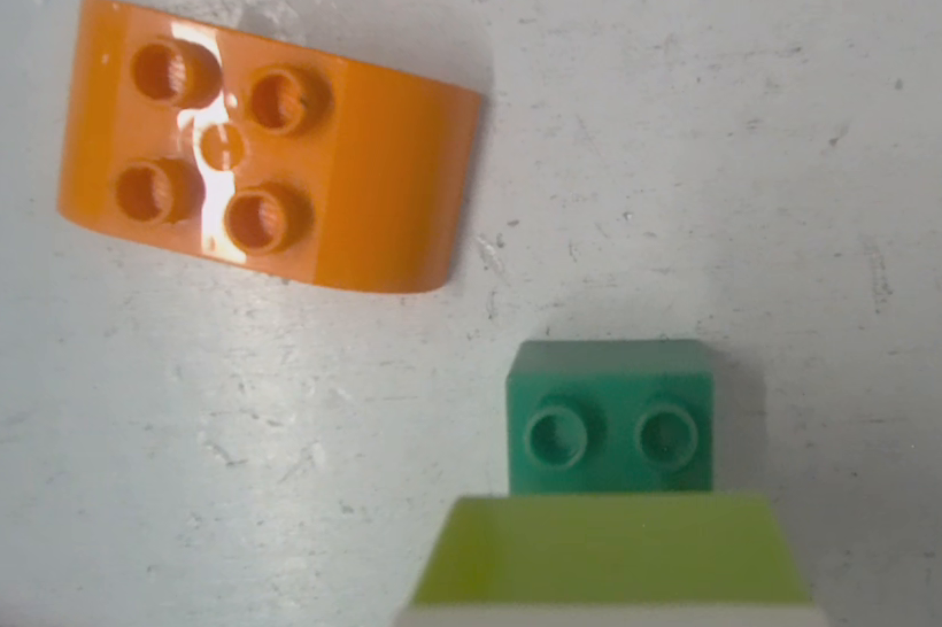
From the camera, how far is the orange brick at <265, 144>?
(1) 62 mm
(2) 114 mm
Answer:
2
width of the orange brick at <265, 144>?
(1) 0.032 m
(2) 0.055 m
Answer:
1
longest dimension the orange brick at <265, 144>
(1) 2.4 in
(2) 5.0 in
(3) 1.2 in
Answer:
1
